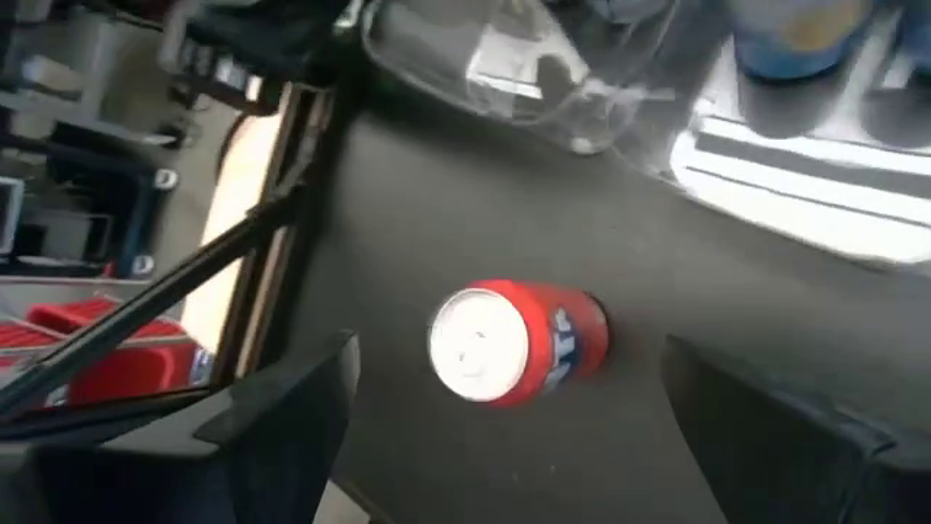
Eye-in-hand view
How far do the arm's fingertips sit from the can at 518,342 (metres)? around 0.115 m
